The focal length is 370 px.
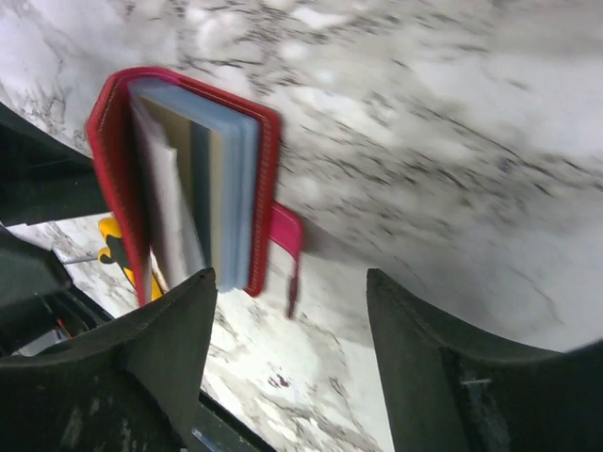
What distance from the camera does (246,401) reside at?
0.930 ft

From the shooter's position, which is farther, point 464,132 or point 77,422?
point 464,132

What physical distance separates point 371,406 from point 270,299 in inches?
3.09

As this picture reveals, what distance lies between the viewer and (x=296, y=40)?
130 millimetres

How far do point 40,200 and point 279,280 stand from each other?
12.5cm

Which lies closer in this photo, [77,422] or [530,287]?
[77,422]

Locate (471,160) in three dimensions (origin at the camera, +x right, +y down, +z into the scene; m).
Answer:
(0.052, -0.021, 0.114)

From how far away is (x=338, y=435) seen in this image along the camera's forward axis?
0.749 feet

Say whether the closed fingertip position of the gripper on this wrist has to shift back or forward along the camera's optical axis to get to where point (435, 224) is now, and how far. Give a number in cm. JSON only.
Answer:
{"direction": "back", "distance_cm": 1.9}

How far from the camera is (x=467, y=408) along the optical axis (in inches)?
2.24

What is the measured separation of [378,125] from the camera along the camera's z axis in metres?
0.13

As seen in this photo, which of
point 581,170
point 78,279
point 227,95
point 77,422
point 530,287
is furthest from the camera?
point 78,279

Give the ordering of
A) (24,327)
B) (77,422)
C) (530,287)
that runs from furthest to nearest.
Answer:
(24,327) → (530,287) → (77,422)

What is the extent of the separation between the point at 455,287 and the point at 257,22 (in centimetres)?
12.2

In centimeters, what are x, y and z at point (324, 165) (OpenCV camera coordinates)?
(0.8, -2.5, 14.6)

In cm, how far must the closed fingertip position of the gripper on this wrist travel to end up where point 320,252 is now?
2.5

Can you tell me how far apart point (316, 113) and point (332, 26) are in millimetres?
30

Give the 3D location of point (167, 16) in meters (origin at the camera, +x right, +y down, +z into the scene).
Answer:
(-0.060, -0.092, 0.159)

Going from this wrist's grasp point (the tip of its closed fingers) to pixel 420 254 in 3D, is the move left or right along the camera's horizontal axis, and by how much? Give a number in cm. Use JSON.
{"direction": "right", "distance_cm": 5.0}

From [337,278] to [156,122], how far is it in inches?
4.12

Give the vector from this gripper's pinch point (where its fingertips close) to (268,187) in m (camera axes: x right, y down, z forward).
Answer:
(-0.010, -0.038, 0.016)

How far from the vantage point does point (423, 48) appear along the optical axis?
10.8 cm

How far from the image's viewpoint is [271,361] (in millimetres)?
234

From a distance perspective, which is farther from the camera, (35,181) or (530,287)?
(35,181)

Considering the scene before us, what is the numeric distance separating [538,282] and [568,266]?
1.0 cm

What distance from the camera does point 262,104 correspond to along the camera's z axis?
0.494ft

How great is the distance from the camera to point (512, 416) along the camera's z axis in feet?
0.17
